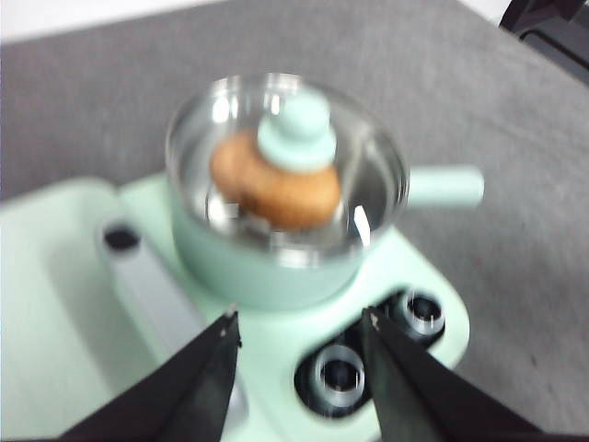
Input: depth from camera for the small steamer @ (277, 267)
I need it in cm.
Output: 23.7cm.
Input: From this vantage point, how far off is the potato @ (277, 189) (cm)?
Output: 27.0cm.
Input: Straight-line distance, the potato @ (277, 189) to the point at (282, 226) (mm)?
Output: 27mm.
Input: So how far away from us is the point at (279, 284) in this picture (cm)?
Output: 25.6cm.
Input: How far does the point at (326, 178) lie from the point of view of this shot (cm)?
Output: 28.4cm.
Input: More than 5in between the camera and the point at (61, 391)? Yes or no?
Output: Yes.
